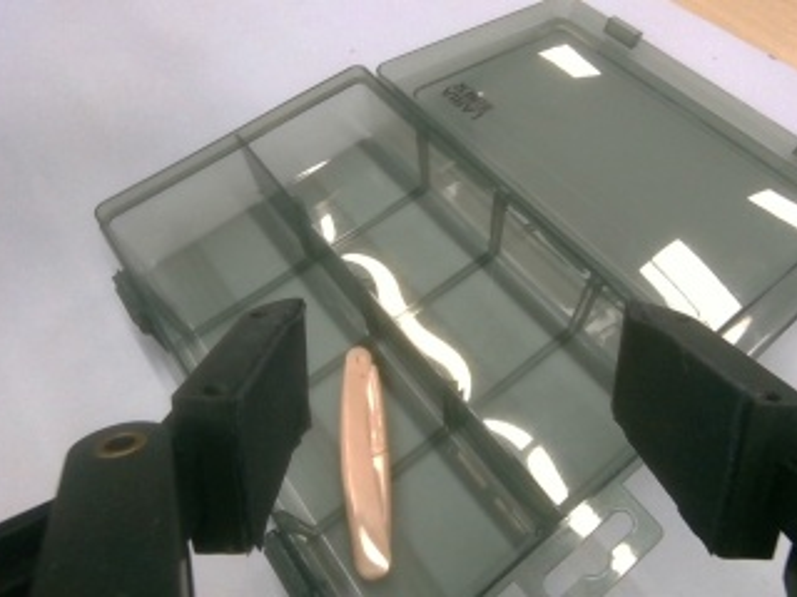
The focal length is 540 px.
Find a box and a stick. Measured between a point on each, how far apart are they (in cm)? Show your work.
Box: at (195, 235), depth ≈ 25.2 cm
Stick: at (367, 478), depth ≈ 18.6 cm
Difference in the image plane ≈ 12.6 cm
Depth difference = 25.2 − 18.6 = 6.6 cm
Distance = √(difference in the image plane² + depth difference²) = √(12.6² + 6.6²) = 14.2 cm
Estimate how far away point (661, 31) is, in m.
0.300
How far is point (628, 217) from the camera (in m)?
0.243
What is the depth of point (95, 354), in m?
0.228
